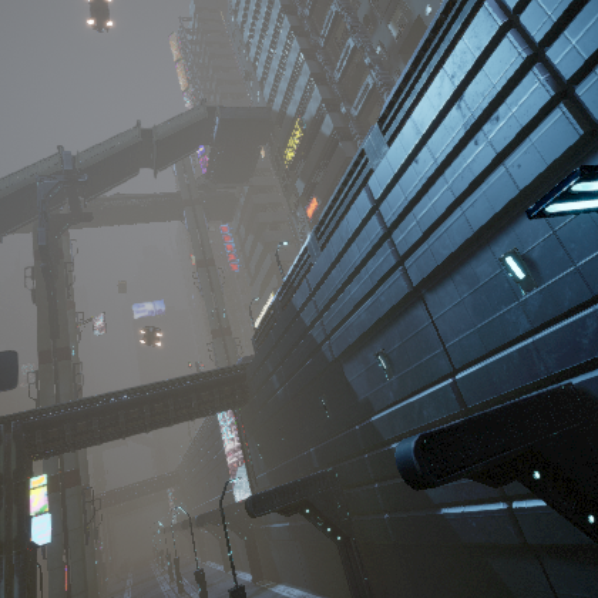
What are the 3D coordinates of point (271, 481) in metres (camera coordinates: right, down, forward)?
(-1.56, 10.36, 27.71)

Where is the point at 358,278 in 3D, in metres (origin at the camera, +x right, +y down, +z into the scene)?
(1.92, -0.71, 14.67)

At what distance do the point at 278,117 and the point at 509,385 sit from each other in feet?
130

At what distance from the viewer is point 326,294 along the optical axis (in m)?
17.0

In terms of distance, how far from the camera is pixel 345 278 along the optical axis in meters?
15.5

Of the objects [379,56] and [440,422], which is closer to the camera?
[440,422]

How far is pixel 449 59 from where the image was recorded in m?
9.39

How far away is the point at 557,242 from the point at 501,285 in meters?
1.64

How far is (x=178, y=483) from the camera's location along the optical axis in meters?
77.2

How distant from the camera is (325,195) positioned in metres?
36.6

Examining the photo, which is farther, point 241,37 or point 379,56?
point 241,37

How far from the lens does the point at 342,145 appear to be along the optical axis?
32.8 meters

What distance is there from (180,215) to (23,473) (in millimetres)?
37954

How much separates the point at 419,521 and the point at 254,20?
160 ft

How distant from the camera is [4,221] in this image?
36855 mm

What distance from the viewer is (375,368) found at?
1505cm

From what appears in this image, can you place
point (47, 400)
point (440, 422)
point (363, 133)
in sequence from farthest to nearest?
1. point (47, 400)
2. point (363, 133)
3. point (440, 422)

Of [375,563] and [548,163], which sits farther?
[375,563]

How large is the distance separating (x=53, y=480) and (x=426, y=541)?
28.6 m

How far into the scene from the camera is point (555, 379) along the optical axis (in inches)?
347

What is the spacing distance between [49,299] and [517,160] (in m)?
37.5

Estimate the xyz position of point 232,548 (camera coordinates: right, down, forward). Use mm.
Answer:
(-5755, 21688, 43185)

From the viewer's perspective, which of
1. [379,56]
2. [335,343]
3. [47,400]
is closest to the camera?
[335,343]
